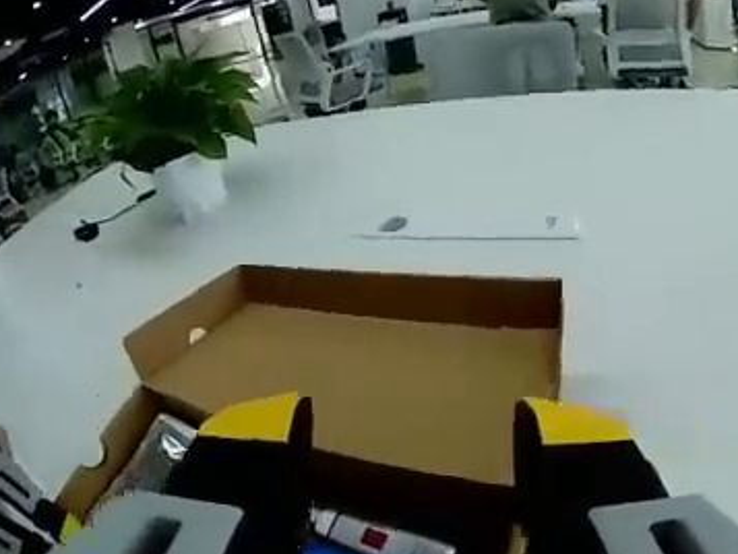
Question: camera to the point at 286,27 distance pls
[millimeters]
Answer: 4972 millimeters from the camera.

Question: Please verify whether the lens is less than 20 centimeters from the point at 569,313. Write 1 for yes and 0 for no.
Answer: 0

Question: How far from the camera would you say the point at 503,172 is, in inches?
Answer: It's about 25.2 inches away.

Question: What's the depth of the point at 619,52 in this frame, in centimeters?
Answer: The camera is 179.0 centimeters from the point at 619,52.

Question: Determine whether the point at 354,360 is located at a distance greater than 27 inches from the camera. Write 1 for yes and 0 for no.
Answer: 0

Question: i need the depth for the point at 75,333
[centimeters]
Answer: 58.6 centimeters or so.

